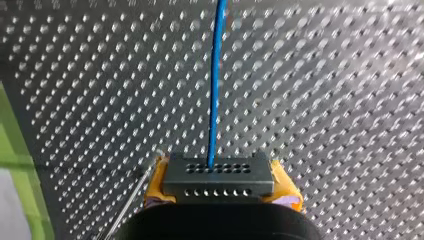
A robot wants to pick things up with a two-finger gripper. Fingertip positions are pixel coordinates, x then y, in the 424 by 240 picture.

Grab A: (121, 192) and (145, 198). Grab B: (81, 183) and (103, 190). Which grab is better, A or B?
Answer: A

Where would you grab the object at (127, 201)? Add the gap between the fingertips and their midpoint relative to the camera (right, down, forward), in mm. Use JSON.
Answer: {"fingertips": [[122, 190], [145, 198]], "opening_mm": 28, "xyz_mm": [-92, 77, 350]}

